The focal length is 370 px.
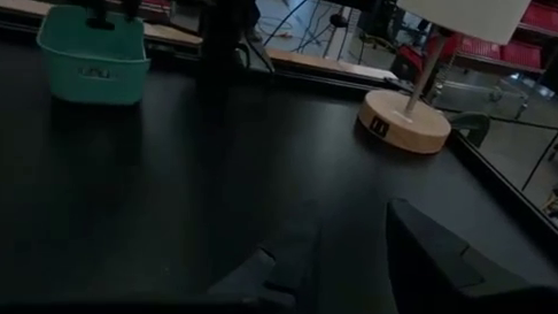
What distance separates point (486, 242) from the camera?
391 millimetres

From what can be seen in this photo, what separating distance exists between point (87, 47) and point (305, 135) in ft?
1.007

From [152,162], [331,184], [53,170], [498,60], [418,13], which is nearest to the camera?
[53,170]

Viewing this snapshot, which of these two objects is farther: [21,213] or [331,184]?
[331,184]

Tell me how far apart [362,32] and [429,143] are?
383.1 cm

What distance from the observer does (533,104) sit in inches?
136.17

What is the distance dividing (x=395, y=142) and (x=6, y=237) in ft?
1.455

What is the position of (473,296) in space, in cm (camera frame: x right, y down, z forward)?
(3.0, 2.1, 5.4)

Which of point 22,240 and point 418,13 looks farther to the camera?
point 418,13

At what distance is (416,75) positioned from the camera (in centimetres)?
310.0

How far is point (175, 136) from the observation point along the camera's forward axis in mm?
412

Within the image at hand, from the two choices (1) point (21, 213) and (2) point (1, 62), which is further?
(2) point (1, 62)

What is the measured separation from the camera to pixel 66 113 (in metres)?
0.398

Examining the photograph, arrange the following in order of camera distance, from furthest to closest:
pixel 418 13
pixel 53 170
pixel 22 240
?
pixel 418 13 → pixel 53 170 → pixel 22 240

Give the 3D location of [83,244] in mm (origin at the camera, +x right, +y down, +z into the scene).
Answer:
(-138, 62, 275)

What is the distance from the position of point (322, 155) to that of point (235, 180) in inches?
4.97

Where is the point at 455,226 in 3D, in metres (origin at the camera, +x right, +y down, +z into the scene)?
(0.198, 0.077, 0.401)

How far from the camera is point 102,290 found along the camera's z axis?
0.816 feet

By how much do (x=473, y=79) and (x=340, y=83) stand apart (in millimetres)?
3292

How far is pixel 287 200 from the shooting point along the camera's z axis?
1.213 feet

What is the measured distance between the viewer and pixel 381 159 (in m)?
0.487

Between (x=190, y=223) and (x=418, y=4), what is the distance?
1.263 feet

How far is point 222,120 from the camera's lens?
466mm
